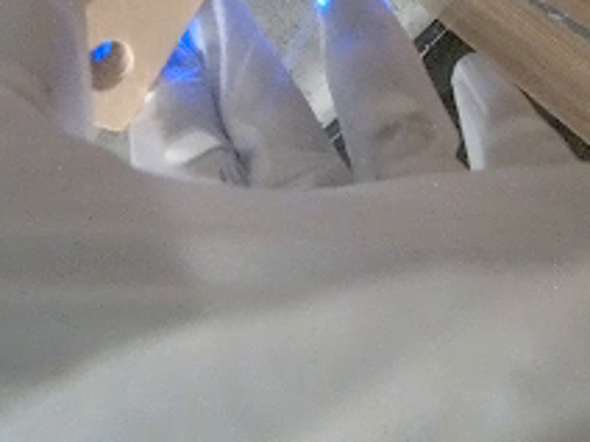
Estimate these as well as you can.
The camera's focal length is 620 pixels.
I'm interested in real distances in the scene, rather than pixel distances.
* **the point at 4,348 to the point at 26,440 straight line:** 0.8 centimeters.
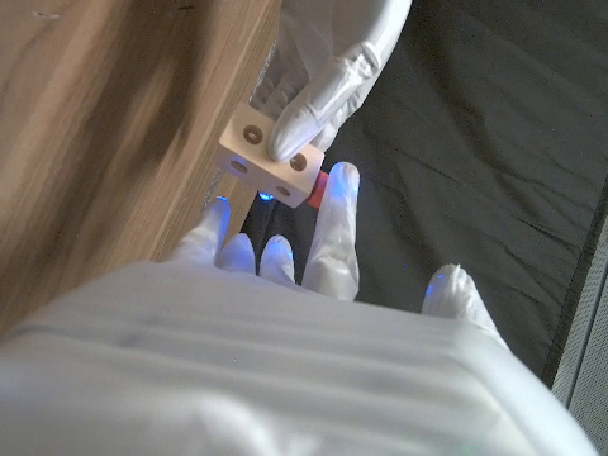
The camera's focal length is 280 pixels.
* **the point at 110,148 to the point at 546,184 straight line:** 90.3 centimeters.
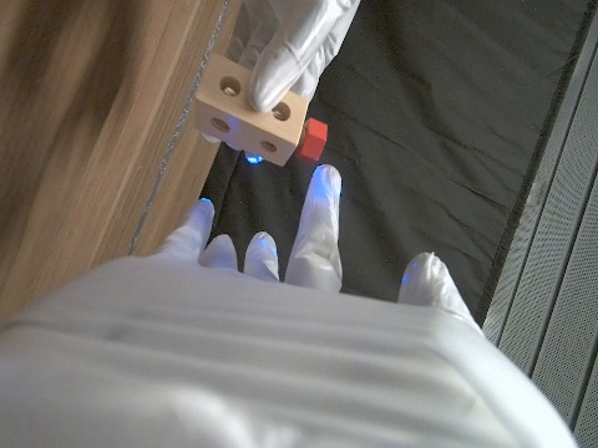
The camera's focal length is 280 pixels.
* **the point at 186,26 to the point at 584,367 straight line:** 168.6 centimeters.
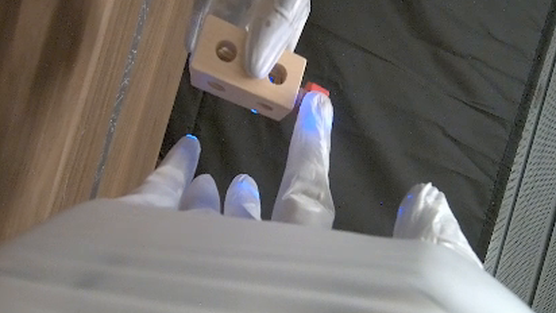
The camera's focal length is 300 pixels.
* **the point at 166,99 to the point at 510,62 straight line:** 80.9 centimeters.
